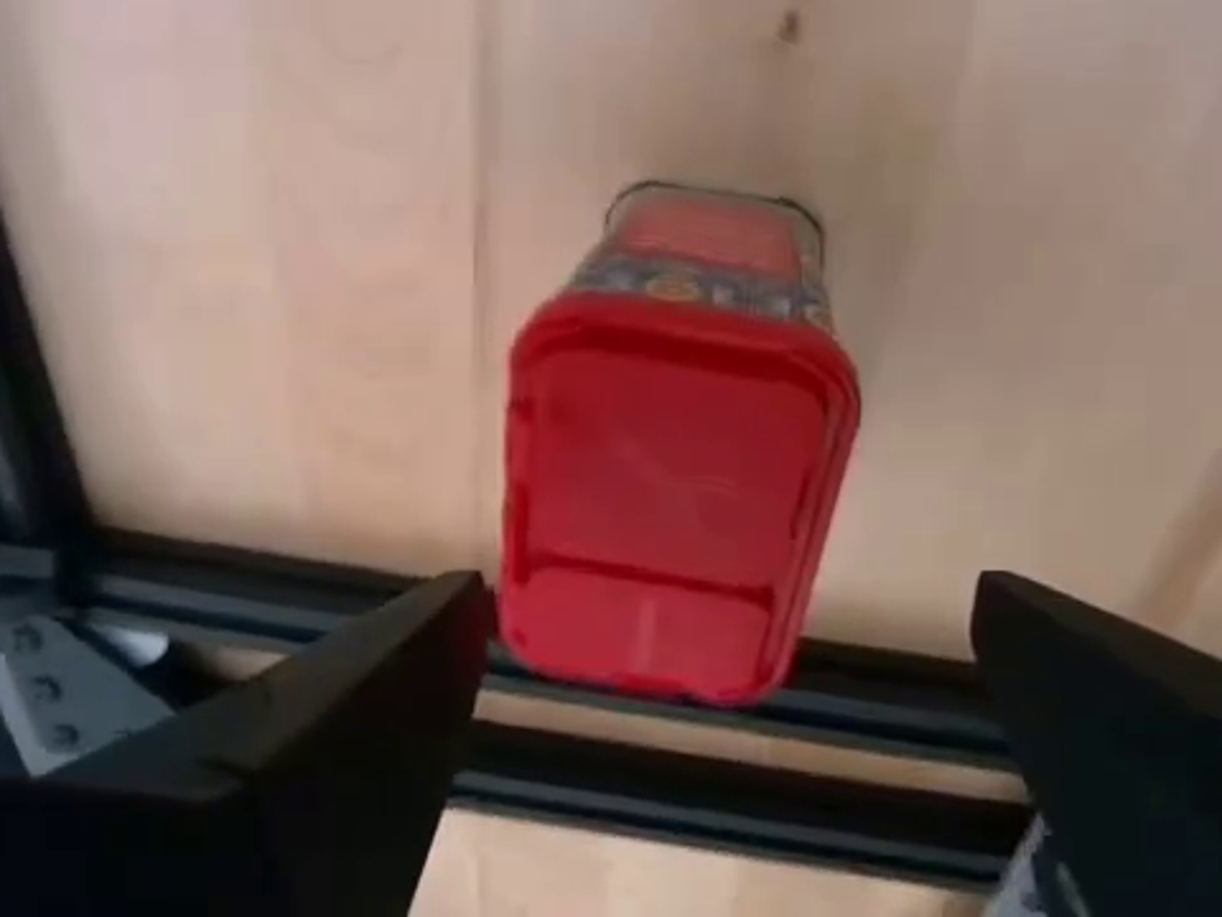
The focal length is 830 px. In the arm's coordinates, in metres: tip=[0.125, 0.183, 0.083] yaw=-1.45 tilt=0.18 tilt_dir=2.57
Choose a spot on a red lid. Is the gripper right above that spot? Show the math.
Red lid: pixel (683, 403)
Spot straight below the gripper: (742, 565)
Offset right in the image ≈ -0.009 m
Offset up in the image ≈ 0.024 m
Image right, in the arm's axes = (cos(yaw), sin(yaw)) = (cos(-1.45), sin(-1.45)) = (0.121, -0.993)
Image up, in the arm's axes = (-sin(yaw), cos(yaw)) = (0.993, 0.121)
Move = offset right * image right + offset up * image up = -0.009 * (0.121, -0.993) + 0.024 * (0.993, 0.121) = (0.023, 0.012) m
Target = tip + move = (0.125, 0.183) + (0.023, 0.012) = (0.148, 0.195) m
Length of the move = sqrt(0.023^2 + 0.012^2) = 0.026 m
Lined up (within 0.02 m)? 0.026 >= 0.02, so no
